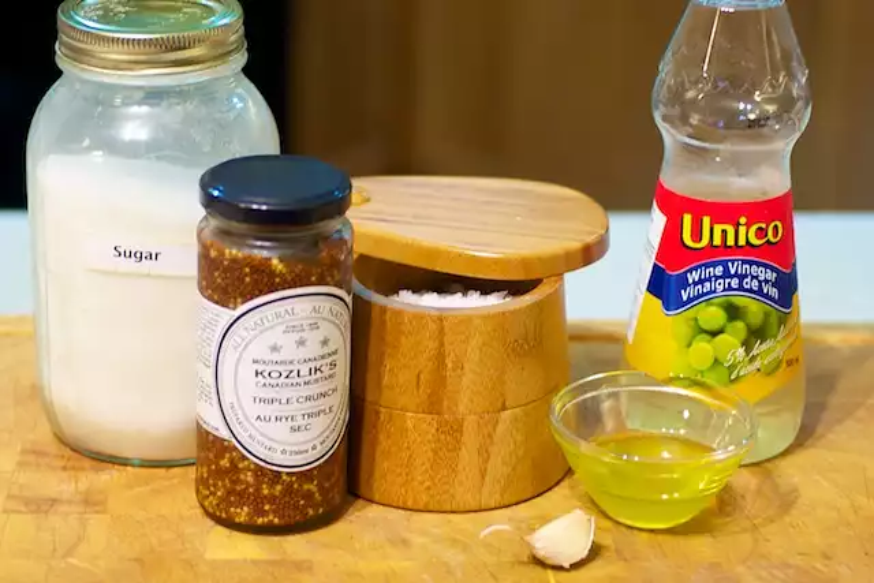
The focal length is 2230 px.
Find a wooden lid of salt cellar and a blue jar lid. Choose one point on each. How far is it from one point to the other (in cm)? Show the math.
Wooden lid of salt cellar: at (477, 225), depth ≈ 86.0 cm
Blue jar lid: at (276, 190), depth ≈ 78.3 cm
Gap in the image plane ≈ 7.3 cm
Depth gap = 86.0 − 78.3 = 7.7 cm
Distance = √(gap in the image plane² + depth gap²) = √(7.3² + 7.7²) = 10.6 cm
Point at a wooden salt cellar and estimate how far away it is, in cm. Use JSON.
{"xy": [466, 357], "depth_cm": 82.6}
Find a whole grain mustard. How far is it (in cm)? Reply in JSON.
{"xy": [275, 344], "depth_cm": 78.9}
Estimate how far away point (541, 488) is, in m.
0.86
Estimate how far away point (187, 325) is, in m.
0.84
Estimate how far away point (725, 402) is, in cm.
86.1
